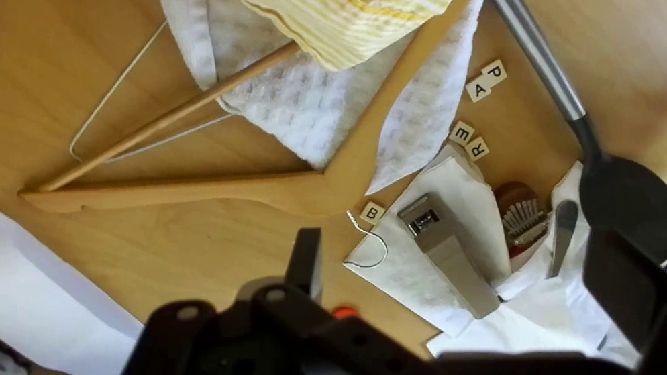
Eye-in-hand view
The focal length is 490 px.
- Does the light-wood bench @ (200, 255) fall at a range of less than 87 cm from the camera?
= yes
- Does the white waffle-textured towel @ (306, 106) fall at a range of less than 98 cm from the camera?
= yes
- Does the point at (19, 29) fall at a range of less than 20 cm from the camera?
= no
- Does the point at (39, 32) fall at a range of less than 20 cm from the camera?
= no
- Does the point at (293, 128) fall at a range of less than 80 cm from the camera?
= yes
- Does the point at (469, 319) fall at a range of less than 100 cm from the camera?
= yes
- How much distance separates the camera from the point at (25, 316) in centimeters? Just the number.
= 42.9
